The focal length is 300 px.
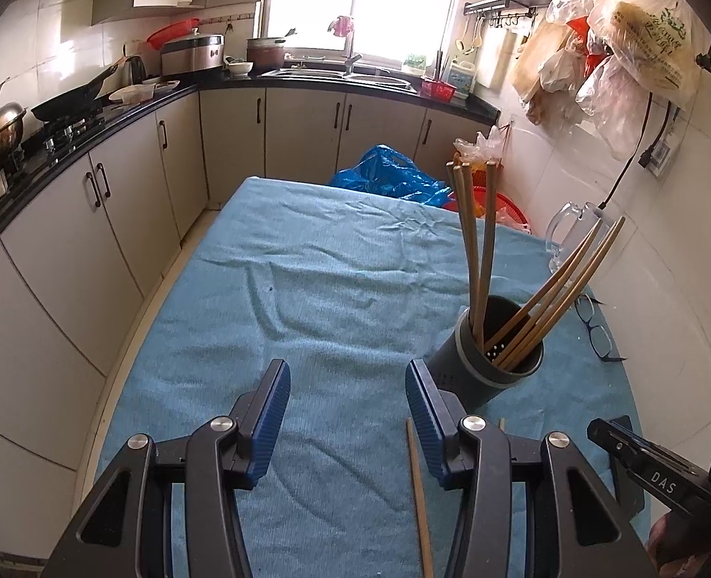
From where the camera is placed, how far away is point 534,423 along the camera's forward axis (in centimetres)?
26.7

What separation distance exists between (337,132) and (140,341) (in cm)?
125.5

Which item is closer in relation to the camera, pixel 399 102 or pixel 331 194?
pixel 331 194

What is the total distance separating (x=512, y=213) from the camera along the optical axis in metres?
0.85

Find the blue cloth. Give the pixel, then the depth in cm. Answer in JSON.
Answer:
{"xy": [332, 297], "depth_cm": 34.3}

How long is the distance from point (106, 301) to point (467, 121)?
5.445 ft

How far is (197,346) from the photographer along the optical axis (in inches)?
10.48

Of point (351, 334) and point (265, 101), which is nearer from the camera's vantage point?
point (351, 334)

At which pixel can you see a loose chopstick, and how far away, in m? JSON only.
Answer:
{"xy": [417, 503], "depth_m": 0.200}

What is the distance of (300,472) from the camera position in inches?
8.25

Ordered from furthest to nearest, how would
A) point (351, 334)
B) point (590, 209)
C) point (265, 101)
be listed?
1. point (265, 101)
2. point (590, 209)
3. point (351, 334)

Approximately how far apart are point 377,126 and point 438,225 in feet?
3.14

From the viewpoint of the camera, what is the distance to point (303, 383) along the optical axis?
0.872 feet

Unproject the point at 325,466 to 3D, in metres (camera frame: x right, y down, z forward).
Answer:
(-0.025, 0.150, 0.217)

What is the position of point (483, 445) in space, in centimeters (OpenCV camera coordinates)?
(3.5, 4.2, 6.6)

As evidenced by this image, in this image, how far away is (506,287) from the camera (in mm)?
409

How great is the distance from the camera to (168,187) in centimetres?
106.3

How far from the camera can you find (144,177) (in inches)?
34.03

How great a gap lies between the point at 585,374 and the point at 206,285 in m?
0.53
